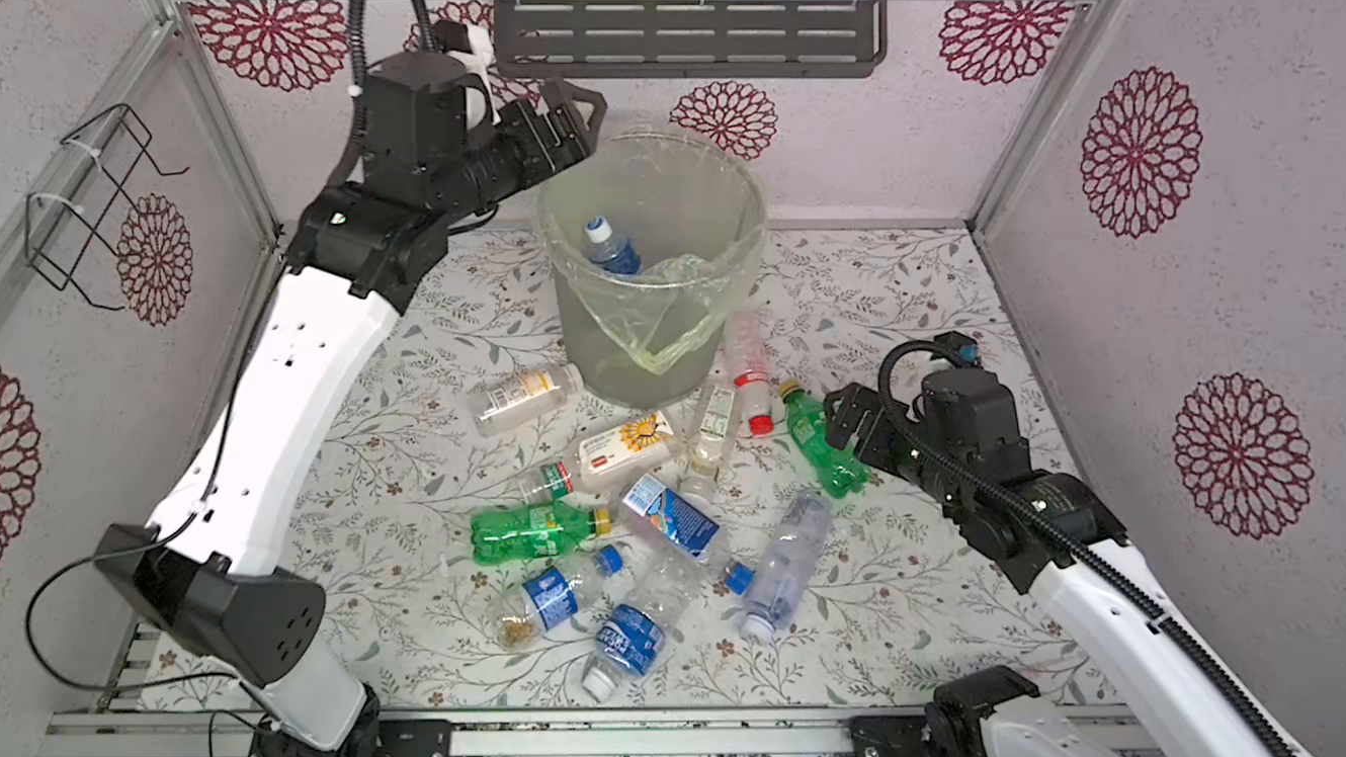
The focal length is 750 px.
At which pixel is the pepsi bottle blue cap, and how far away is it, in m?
(548, 598), 0.805 m
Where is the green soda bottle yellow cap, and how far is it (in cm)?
(550, 527), 85.3 cm
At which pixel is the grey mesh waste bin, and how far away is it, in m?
(591, 363), 1.001 m
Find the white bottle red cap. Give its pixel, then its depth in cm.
(747, 330), 103.9 cm
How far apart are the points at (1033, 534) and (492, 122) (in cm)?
49.9
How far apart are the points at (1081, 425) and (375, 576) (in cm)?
95.7
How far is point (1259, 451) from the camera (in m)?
0.769
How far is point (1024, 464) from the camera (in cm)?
58.8
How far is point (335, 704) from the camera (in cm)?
61.9
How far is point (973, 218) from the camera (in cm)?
126.1
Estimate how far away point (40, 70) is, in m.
0.764
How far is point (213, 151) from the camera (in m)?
1.109
